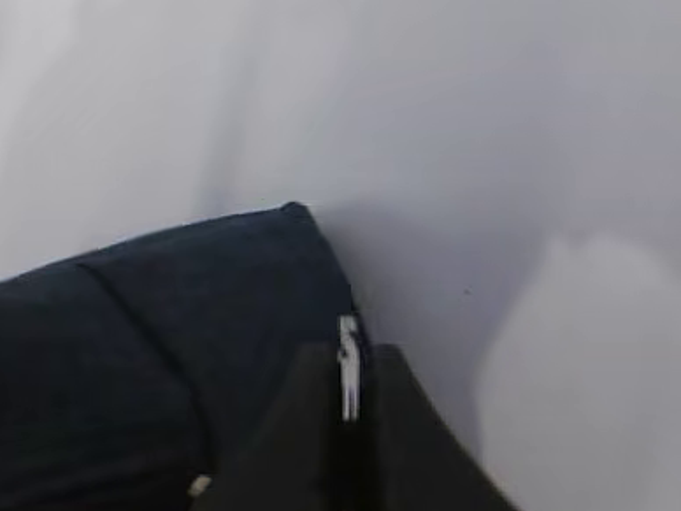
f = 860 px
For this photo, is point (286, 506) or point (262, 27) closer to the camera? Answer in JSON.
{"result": "point (286, 506)"}
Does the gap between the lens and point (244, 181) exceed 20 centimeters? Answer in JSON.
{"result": true}
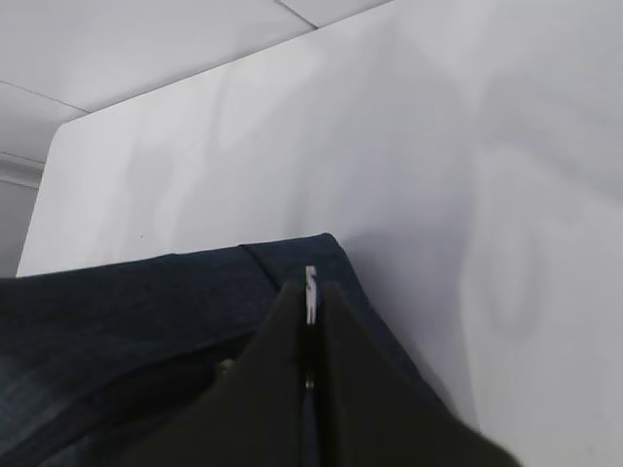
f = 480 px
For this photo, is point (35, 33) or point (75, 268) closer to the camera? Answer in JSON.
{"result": "point (35, 33)"}
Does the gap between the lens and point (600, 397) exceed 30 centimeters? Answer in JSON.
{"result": false}
